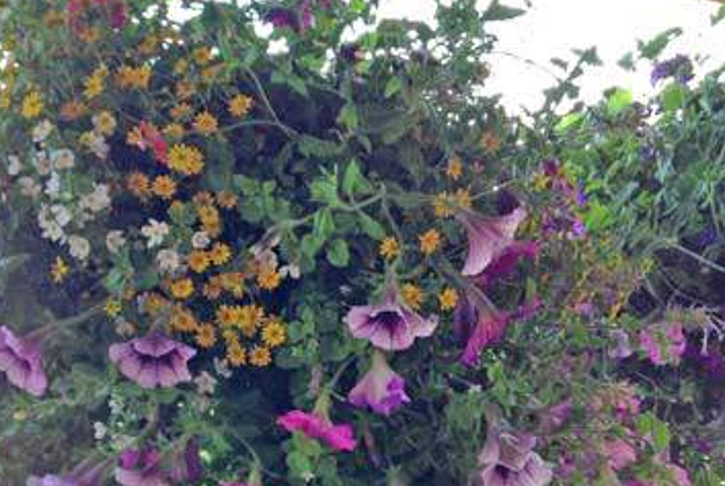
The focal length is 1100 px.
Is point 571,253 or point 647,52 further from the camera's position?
point 647,52

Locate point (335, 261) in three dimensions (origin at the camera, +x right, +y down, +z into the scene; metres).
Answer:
(-0.02, 0.01, 0.65)

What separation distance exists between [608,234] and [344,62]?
0.25 metres

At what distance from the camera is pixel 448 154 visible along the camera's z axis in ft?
2.33

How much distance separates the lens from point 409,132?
716mm

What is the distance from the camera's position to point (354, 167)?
0.63 meters

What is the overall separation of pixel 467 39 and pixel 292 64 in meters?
0.11

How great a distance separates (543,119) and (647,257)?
17 cm

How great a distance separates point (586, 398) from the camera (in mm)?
730

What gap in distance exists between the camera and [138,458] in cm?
62

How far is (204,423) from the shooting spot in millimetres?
636

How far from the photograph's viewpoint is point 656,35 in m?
1.15

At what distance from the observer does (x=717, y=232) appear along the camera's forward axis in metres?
1.04

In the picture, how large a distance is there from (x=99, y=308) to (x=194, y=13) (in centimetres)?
21

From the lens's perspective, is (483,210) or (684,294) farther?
(684,294)

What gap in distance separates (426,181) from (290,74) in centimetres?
11

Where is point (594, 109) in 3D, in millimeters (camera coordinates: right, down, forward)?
(215, -124, 1056)

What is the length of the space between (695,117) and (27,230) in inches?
28.0

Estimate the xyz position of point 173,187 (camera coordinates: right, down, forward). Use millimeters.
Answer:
(-116, -34, 667)

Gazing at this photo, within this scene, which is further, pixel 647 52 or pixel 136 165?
pixel 647 52

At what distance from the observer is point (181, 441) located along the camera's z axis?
2.05 feet
